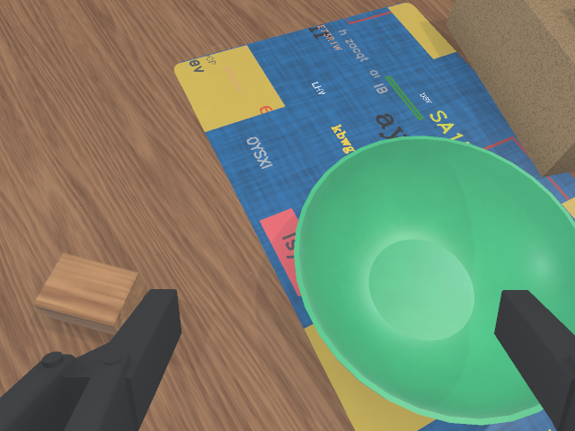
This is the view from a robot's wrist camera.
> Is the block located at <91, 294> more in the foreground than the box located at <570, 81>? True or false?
True.
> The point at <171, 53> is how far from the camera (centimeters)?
44.1 cm.
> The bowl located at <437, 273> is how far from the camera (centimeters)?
33.1 cm.
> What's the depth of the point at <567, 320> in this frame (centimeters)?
28.0 cm.
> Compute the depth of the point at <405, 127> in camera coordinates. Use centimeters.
40.7 cm.
